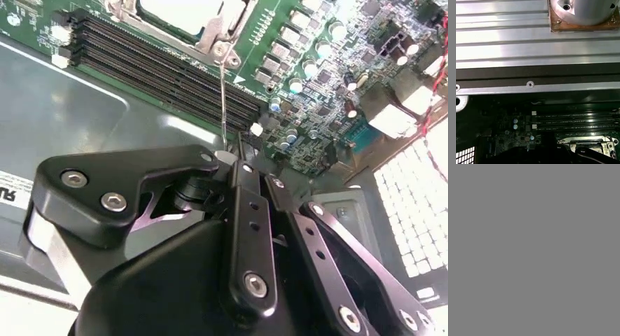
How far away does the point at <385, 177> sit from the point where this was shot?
0.180 metres.

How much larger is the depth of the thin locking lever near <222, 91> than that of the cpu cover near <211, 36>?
0.028 metres.

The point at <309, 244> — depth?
0.085 metres.

